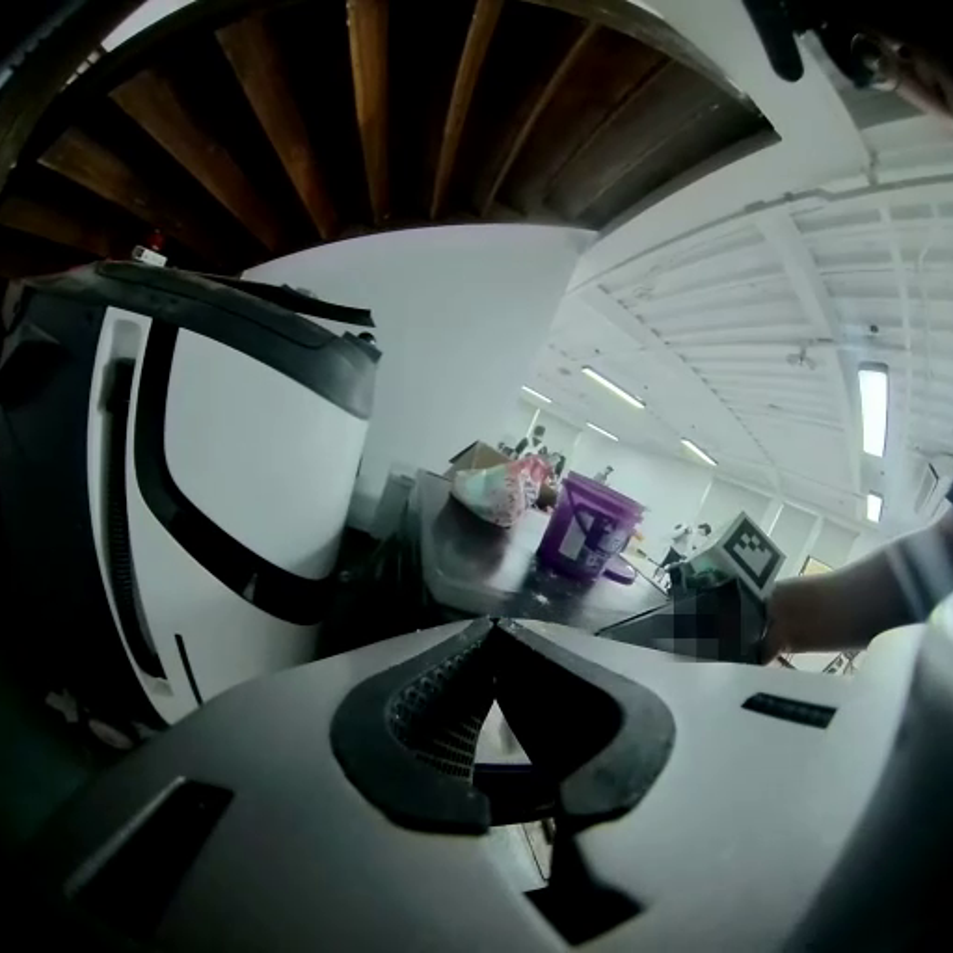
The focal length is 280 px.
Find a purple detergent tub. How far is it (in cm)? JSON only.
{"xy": [587, 531], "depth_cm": 46.5}
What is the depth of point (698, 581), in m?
0.222
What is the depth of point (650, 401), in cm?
402.5
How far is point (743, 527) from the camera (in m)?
0.206
